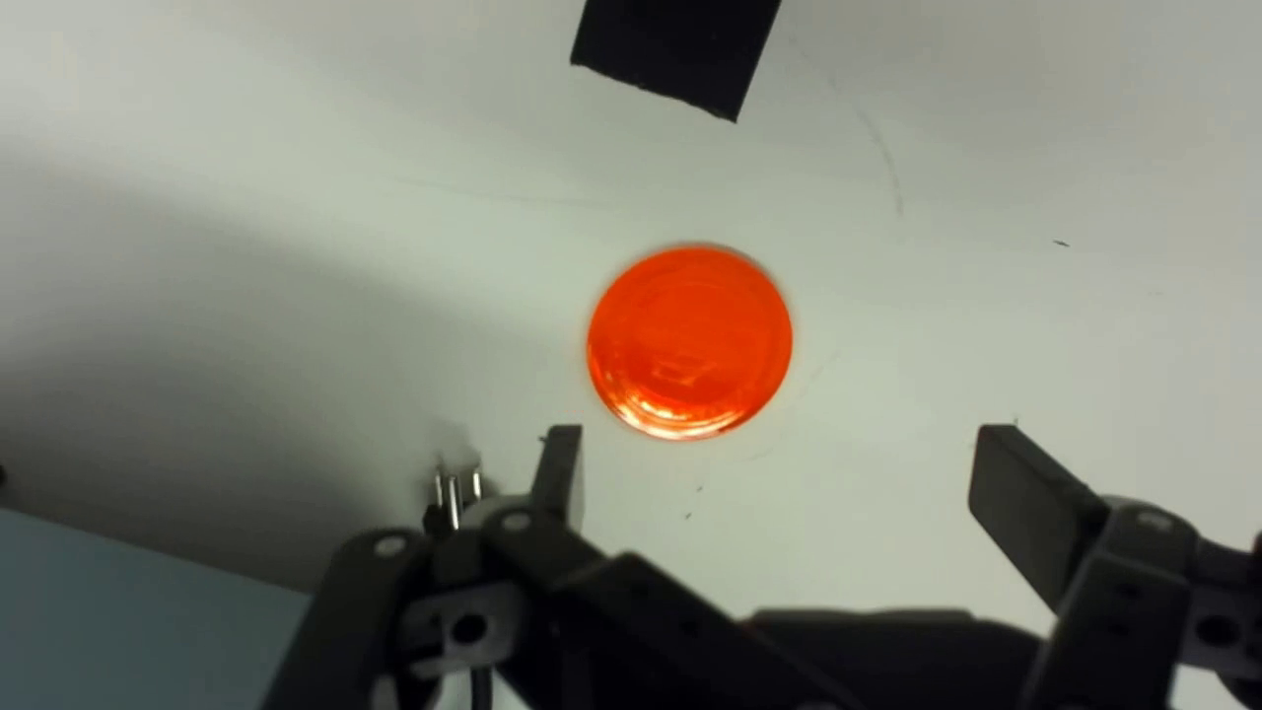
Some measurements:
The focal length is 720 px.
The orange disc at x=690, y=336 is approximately 66 millimeters in width.
